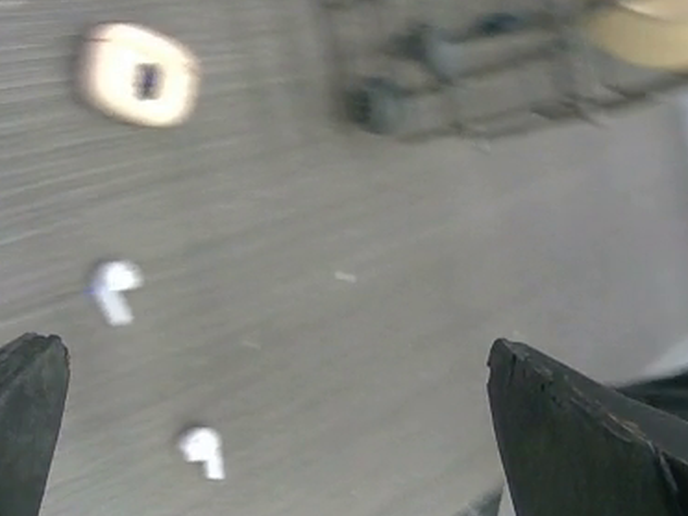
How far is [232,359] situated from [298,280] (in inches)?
2.53

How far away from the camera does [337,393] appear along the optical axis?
1.464ft

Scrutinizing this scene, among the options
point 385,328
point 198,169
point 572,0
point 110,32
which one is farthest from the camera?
point 572,0

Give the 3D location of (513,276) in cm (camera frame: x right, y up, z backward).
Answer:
(12.9, -1.4, -57.0)

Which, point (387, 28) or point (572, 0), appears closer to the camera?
point (387, 28)

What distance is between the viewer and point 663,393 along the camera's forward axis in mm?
187

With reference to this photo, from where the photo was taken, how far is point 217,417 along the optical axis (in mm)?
388

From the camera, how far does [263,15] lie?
1.381 feet

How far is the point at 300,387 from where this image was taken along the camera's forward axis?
16.80 inches

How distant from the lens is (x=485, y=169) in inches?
21.79

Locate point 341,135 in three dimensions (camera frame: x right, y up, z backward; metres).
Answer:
(-0.002, 0.077, -0.457)

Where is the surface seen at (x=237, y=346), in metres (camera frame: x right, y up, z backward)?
(-0.059, -0.049, -0.399)

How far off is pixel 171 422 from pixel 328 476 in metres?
0.114

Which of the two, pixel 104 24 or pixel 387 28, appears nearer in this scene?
pixel 104 24

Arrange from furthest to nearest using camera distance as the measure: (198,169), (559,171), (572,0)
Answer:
1. (559,171)
2. (572,0)
3. (198,169)

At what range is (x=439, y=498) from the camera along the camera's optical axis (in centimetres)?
50.2

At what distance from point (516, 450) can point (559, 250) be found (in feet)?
1.653

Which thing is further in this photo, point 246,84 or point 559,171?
point 559,171

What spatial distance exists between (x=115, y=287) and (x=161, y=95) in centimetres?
9.7

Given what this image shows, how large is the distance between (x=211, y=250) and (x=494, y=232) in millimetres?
249

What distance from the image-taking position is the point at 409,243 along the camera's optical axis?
0.494m

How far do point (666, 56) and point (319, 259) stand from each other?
297 mm

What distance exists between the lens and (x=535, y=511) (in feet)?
0.404
